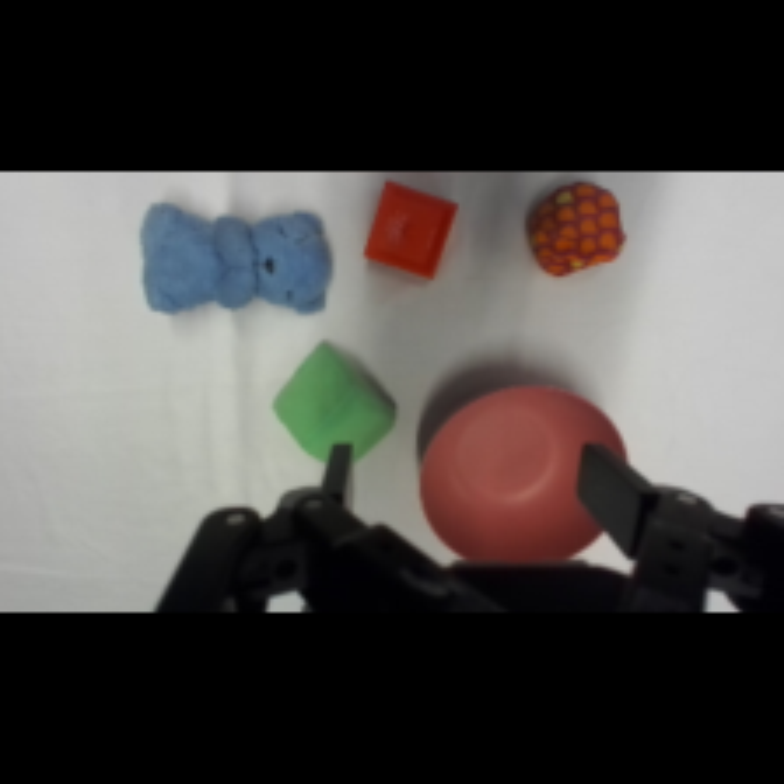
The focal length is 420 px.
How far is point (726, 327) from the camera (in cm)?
37.8
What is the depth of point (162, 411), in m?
0.41
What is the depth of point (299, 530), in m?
0.10
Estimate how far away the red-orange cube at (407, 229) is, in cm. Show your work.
Physical size ≈ 5.2 cm
Edges: (376, 219), (442, 241)
Apparent size = √((442 − 376)² + (241 − 219)²) = 70 px
Depth = focal length × physical size ÷ apparent size = 420 × 5.2 ÷ 70 = 31.2 cm
